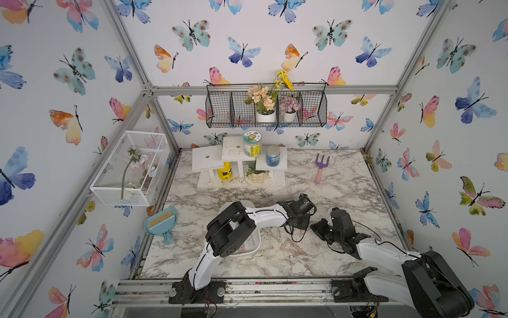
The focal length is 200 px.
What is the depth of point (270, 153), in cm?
88.3
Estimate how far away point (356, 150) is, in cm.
124.0
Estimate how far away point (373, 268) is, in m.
0.670
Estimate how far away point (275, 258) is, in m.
0.837
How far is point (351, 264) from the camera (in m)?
0.824
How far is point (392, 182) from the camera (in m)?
1.046
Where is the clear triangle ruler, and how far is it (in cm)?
(275, 232), 90.8 cm
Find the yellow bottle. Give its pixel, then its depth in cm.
(225, 173), 101.4 cm
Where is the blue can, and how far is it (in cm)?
(273, 152), 89.8 cm
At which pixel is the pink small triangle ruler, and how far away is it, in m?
(299, 250), 0.856 m
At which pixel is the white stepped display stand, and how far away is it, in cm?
(225, 164), 97.9 cm
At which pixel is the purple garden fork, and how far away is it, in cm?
(321, 164), 116.4 cm
